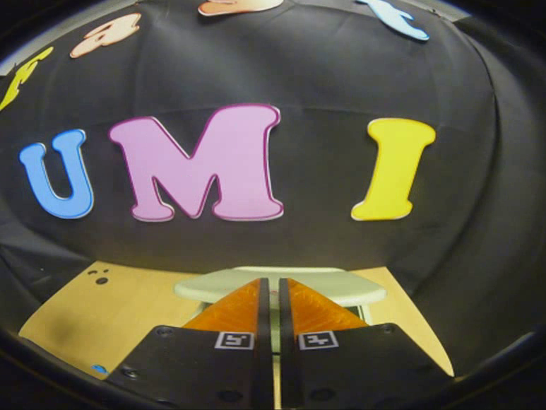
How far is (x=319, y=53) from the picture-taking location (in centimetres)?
32.2

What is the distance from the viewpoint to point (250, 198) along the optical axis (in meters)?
0.465

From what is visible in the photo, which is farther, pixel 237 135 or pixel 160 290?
pixel 160 290

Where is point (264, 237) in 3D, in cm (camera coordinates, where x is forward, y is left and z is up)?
(52.7, 2.0, -8.9)

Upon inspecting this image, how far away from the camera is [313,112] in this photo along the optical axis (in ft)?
1.243

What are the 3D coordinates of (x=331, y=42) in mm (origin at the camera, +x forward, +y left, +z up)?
(309, -115, 356)

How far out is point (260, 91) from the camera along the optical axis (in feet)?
1.169

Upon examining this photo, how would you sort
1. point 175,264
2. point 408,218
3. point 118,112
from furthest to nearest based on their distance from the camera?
1. point 175,264
2. point 408,218
3. point 118,112

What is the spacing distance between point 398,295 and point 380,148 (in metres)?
0.488

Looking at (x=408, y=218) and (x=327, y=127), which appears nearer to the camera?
(x=327, y=127)

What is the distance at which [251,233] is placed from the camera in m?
0.519

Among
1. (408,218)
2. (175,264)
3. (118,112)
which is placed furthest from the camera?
(175,264)

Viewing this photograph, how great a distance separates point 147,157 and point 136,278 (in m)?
0.588

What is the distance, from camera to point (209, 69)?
0.328m

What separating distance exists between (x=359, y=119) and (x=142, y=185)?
0.488m

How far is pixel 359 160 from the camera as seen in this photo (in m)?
0.428

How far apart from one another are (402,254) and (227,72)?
71.2 cm

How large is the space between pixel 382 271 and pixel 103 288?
40.25 inches

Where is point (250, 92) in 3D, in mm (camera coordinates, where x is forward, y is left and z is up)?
(357, 41, 231)

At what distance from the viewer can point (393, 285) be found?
1.945 ft

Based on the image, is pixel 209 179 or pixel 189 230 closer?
pixel 209 179

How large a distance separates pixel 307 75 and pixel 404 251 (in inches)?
23.59

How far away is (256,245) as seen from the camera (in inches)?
21.33
